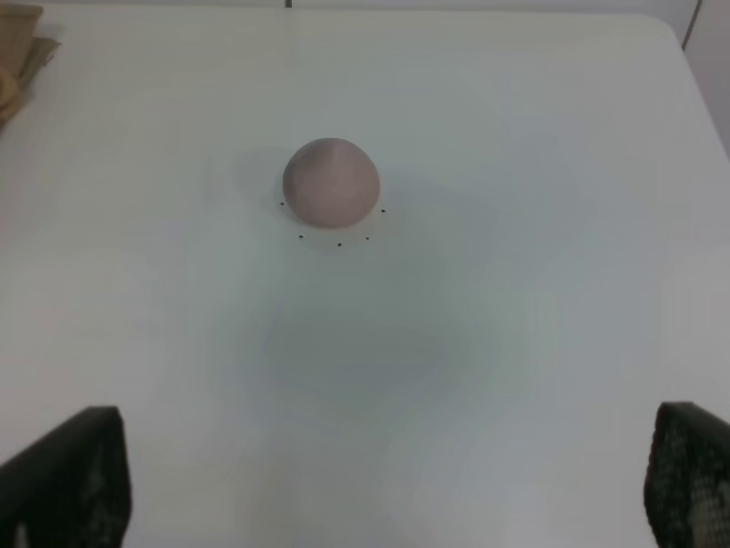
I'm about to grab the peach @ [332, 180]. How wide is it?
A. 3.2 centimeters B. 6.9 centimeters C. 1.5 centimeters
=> B. 6.9 centimeters
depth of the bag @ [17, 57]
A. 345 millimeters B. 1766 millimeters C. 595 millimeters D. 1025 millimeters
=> C. 595 millimeters
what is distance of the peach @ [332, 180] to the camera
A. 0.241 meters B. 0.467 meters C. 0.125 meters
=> B. 0.467 meters
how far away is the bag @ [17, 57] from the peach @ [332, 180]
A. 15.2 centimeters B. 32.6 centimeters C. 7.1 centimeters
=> B. 32.6 centimeters
